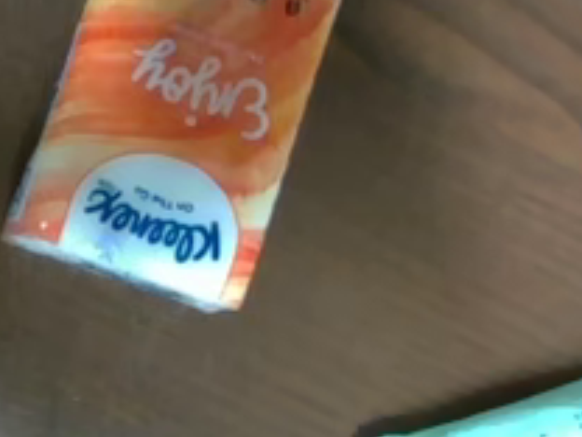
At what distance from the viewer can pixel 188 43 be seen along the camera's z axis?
194mm

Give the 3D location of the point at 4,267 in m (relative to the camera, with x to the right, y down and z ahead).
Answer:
(-0.066, 0.011, 0.203)

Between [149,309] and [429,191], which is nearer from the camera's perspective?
[149,309]

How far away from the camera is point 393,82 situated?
0.791 ft

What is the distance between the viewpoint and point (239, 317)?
0.728 feet

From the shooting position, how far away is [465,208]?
0.803 feet

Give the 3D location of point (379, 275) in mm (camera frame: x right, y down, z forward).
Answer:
(21, 14, 235)

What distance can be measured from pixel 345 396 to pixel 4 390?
0.083 metres

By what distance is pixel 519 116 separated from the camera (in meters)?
0.252

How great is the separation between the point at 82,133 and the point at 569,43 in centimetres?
13.8

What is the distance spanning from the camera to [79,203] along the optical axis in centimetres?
18.5

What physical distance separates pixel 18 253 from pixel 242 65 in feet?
0.219

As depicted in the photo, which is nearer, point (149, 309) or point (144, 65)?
point (144, 65)

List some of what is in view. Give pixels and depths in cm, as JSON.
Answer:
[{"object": "tissue pack", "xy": [177, 113], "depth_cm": 19.2}]

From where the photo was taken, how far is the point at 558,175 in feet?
0.835

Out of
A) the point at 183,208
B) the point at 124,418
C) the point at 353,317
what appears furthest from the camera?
the point at 353,317

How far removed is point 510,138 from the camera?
0.823ft

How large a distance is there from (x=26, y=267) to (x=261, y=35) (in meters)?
0.074
